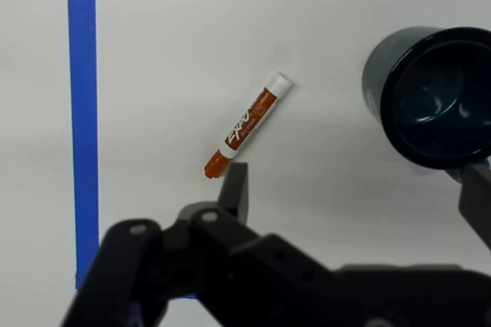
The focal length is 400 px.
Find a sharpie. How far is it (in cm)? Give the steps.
Pixel: (249, 123)
Edges: (206, 176), (286, 76)
Apparent size = √((286 − 206)² + (176 − 76)²) = 128 px
Real size ≈ 12.1 cm
Distance from the camera = focal length × real size ÷ apparent size = 400 × 12.1 ÷ 128 = 37.8 cm
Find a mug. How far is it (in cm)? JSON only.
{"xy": [383, 71], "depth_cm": 28.3}
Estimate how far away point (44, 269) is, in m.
0.424
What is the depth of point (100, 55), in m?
0.355
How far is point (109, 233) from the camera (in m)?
0.107
